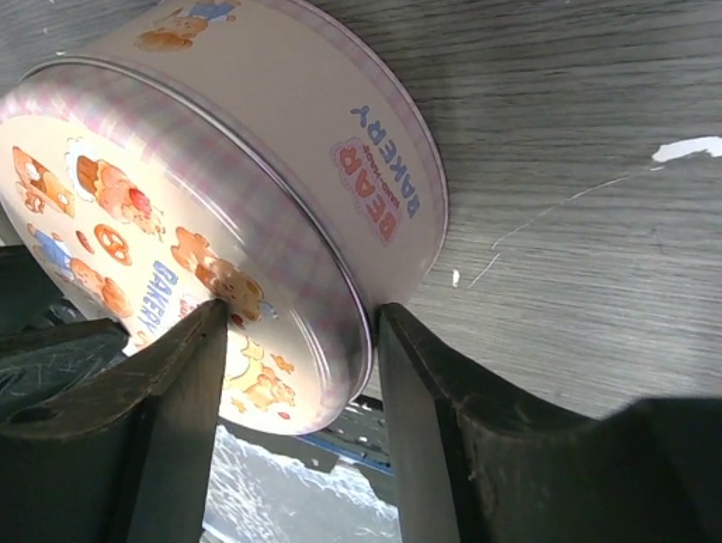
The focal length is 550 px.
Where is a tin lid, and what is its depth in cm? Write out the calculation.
Location: (138, 206)
Opposite edges: (5, 96), (352, 393)
Apparent span = sqrt((352 - 5)^2 + (393 - 96)^2) = 457 px
Actual span: about 11.9 cm
Distance from the camera = focal length * actual span / apparent span = 550 * 11.9 / 457 = 14.3 cm
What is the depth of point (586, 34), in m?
0.120
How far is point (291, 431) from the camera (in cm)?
17.4
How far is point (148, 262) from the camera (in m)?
0.152
